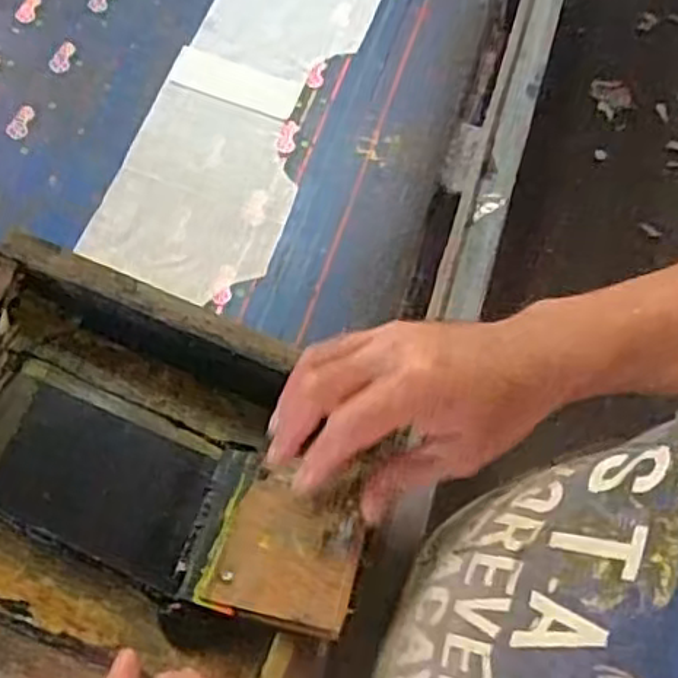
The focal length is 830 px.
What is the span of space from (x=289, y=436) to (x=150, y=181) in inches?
10.88

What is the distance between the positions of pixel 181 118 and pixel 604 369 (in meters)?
0.390

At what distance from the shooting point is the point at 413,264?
0.671 metres

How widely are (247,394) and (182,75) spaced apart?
0.291 m

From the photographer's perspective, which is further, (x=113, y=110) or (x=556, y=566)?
(x=113, y=110)

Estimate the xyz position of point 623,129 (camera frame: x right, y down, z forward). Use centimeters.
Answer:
(72.1, -54.4, 222.0)

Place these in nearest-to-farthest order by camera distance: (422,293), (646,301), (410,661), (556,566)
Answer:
(556,566) → (410,661) → (646,301) → (422,293)

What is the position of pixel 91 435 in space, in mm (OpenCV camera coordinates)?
(-168, 64, 546)

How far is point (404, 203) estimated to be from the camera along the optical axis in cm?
69.6

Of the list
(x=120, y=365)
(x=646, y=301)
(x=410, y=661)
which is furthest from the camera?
(x=120, y=365)

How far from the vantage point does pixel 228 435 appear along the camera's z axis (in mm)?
564

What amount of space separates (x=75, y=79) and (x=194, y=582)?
431 mm

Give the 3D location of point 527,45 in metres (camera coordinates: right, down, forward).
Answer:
(0.177, -0.282, 0.815)

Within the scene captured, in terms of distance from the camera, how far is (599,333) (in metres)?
0.489

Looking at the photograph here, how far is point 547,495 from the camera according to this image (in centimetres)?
43.3

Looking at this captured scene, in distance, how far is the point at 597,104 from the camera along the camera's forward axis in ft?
7.364

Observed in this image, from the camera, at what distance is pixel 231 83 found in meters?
0.699

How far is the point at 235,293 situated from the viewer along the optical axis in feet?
2.019

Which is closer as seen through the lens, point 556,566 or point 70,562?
point 556,566

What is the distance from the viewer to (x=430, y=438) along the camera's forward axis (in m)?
0.462

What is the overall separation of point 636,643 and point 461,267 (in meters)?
0.396
